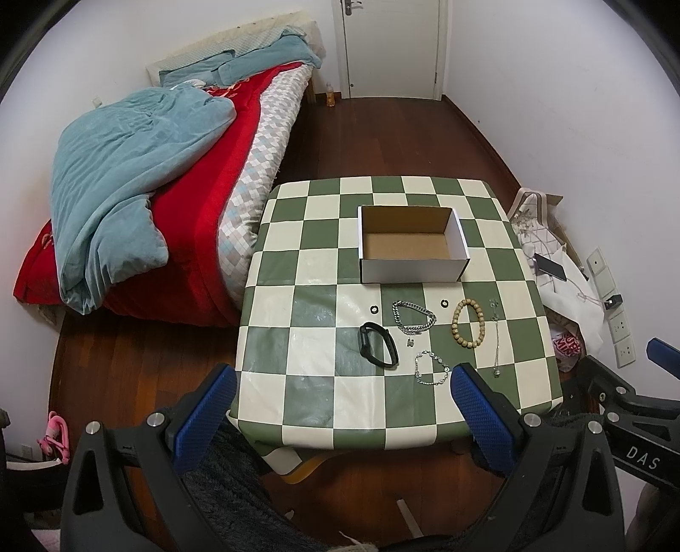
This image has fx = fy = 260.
<question>i need the depth for the spot at column 344, row 357</question>
<answer>Around 39 cm</answer>
<question>Under 30 cm from the camera, the spot at column 326, row 191? Return a boolean.</question>
<answer>False</answer>
<question>Which of these two is further from the camera: the spot at column 174, row 135, the spot at column 200, row 410?</question>
<answer>The spot at column 174, row 135</answer>
<question>The spot at column 192, row 111 is how far from the camera?</question>
<answer>Around 63 cm</answer>
